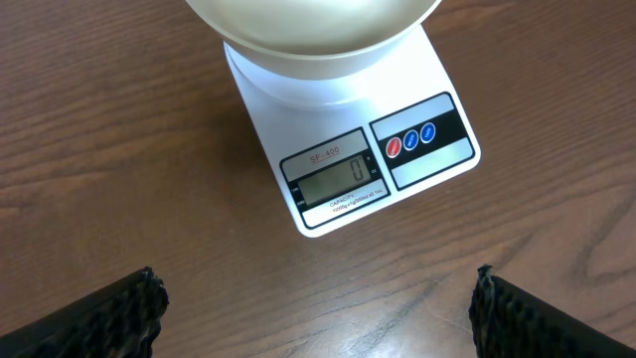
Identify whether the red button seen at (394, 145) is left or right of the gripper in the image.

right

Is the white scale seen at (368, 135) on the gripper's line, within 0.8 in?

no

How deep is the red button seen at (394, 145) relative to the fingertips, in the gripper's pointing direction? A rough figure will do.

6 in

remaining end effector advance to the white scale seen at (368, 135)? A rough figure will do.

6 in

